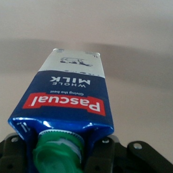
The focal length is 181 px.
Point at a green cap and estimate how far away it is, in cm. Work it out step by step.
Position in the image: (59, 151)
Edge pixels: (32, 151), (83, 151)
Apparent size = 83 − 32 = 51 px
Physical size ≈ 3.0 cm
Distance = focal length × physical size ÷ apparent size = 181 × 3.0 ÷ 51 = 10.6 cm
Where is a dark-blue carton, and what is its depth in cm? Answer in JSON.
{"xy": [68, 98], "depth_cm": 12.9}
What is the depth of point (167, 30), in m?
0.409
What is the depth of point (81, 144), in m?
0.109
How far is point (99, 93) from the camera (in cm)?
14.2
